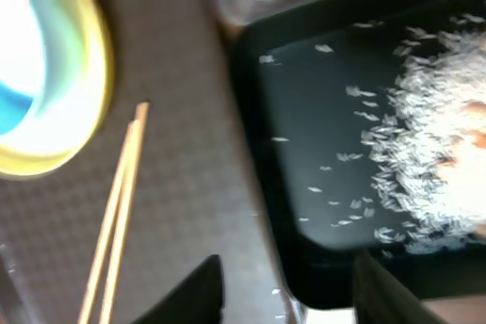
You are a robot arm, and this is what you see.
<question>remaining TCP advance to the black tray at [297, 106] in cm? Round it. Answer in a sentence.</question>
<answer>The axial distance from the jaws to the black tray is 14 centimeters.</answer>
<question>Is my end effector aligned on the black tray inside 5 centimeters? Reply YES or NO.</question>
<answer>YES</answer>
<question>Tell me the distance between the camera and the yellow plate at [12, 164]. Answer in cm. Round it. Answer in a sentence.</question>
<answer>The camera's distance to the yellow plate comes out to 26 centimeters.</answer>
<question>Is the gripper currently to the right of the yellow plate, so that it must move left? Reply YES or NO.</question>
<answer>YES</answer>
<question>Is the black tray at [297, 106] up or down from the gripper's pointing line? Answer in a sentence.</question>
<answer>For pointing at the black tray at [297, 106], the required vertical shift in the gripper frame is up.</answer>
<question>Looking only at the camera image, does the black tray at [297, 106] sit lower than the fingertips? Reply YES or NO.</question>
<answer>NO.</answer>
